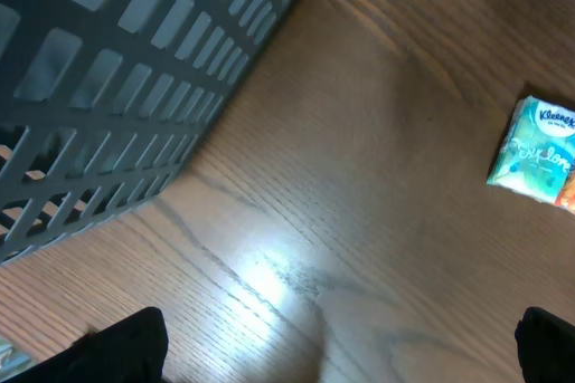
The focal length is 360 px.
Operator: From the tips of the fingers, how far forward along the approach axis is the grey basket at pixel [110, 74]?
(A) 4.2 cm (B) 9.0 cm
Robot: (B)
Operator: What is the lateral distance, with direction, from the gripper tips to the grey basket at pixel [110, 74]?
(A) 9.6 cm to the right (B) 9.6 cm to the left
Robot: (B)
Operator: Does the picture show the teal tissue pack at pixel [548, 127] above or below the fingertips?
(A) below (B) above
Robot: (B)
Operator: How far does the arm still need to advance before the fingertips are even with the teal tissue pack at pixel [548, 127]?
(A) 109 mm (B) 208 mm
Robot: (B)
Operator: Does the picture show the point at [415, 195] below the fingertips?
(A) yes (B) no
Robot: (B)
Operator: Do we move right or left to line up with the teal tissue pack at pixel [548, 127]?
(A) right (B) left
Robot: (A)
